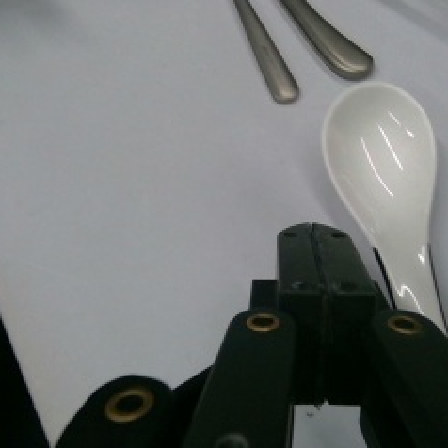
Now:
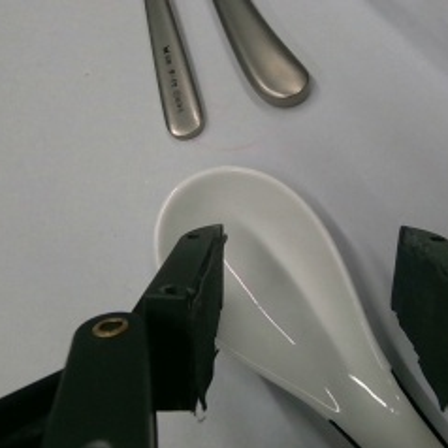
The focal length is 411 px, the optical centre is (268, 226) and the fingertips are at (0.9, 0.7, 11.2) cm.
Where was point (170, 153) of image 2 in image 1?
[277, 113]
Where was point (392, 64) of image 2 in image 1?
[427, 51]
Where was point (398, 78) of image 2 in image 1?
[433, 58]
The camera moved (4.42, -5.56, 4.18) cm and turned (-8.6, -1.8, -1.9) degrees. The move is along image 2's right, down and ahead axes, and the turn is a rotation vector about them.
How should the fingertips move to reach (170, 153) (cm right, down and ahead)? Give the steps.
In image 1: (277, 113)
Lens distortion: small
Without the rotation = (277, 113) rotated by (8.6, 1.8, 1.9) degrees = (296, 44)
Disparity in x = 296 - 170 = 126 px
Pixels from centre = 296 - 268 = 28 px
Depth = (focal length * move right - pixels from centre * move ahead) / disparity = (411 * 4.42 - 28 * 4.18) / 126 = (1816.62 - 117.04) / 126 = 1699.58 / 126 = 13.5 cm
Right of the camera = (x - centre x) * depth / focal length = (170 - 268) * 13.5 / 411 = -3.2 cm
Down from the camera = (y - centre y) * depth / focal length = (153 - 226) * 13.5 / 411 = -2.4 cm
Offset = (right, down, depth) - fingertips = (-3.2, -2.4, 13.5) - (0.9, 0.7, 11.2) = (-4.1, -3.1, 2.3) cm
Between the fingers? no
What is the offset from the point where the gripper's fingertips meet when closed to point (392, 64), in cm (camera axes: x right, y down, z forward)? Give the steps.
In image 1: (427, 51)
Lens distortion: small
Without the rotation = (427, 51) rotated by (8.6, 1.8, 1.9) degrees = (463, -24)
Disparity in y = -24 - 64 = -88 px
Pixels from centre = -24 - 226 = -250 px
Depth = (focal length * move down - pixels from centre * move ahead) / disparity = (411 * (-5.56) - (-250) * 4.18) / (-88) = (-2285.16 - (-1045)) / (-88) = -1240.16 / (-88) = 14.1 cm
Right of the camera = (x - centre x) * depth / focal length = (392 - 268) * 14.1 / 411 = 4.3 cm
Down from the camera = (y - centre y) * depth / focal length = (64 - 226) * 14.1 / 411 = -5.6 cm
Offset = (right, down, depth) - fingertips = (4.3, -5.6, 14.1) - (0.9, 0.7, 11.2) = (3.4, -6.3, 2.9) cm
Between the fingers? no
